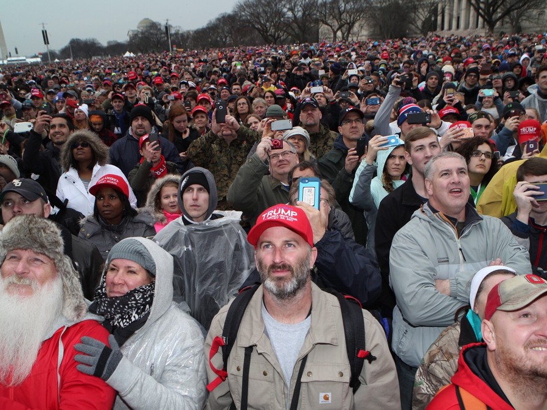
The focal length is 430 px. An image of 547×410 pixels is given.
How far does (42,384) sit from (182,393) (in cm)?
71

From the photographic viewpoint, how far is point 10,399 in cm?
201

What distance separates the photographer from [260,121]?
7086 millimetres

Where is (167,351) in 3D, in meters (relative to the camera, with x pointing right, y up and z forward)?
(-0.61, -0.83, 2.44)

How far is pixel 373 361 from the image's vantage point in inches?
87.6

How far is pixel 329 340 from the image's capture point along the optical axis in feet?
7.25

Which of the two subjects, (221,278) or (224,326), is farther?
(221,278)

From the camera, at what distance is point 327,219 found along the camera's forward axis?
2.98m

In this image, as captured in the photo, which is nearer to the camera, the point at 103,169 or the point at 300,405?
the point at 300,405

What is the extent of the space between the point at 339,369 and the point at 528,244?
1.99 metres

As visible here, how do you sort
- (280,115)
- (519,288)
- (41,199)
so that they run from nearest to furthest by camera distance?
(519,288), (41,199), (280,115)

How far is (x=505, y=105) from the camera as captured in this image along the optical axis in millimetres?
8426

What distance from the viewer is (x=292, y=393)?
220 cm

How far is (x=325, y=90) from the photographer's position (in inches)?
368

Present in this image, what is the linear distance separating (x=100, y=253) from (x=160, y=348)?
1.36m

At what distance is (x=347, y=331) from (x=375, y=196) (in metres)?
2.14

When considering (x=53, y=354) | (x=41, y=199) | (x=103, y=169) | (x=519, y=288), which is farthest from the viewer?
(x=103, y=169)

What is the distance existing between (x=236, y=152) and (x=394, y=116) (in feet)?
12.0

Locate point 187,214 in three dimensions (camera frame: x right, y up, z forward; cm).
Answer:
(-68, -7, 341)

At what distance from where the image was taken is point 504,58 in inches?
748

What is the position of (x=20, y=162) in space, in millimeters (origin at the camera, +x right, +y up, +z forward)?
(-3673, 615, 6229)

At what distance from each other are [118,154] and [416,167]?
4.80 m

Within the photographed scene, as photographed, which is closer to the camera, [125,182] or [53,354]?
[53,354]
